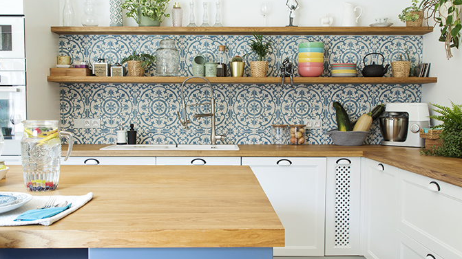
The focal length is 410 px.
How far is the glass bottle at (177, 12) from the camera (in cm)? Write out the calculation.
Endpoints: (177, 2), (176, 26)
Real size ≈ 20.8 cm
Size in pixels = √((177 - 176)² + (26 - 2)²) = 24 px
Depth = focal length · real size / size in pixels = 410 · 20.8 / 24 = 355.3 cm
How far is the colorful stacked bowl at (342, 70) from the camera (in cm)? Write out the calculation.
Endpoints: (330, 69), (356, 69)
Real size ≈ 21.1 cm
Size in pixels = 356 - 330 = 26 px
Depth = focal length · real size / size in pixels = 410 · 21.1 / 26 = 332.7 cm
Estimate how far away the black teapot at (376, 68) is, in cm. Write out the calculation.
Endpoints: (363, 65), (389, 65)
Real size ≈ 20.8 cm
Size in pixels = 389 - 363 = 26 px
Depth = focal length · real size / size in pixels = 410 · 20.8 / 26 = 328.0 cm
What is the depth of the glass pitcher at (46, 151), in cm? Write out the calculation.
Endpoints: (46, 120), (46, 191)
Real size ≈ 23.0 cm
Size in pixels = 191 - 120 = 71 px
Depth = focal length · real size / size in pixels = 410 · 23.0 / 71 = 132.8 cm
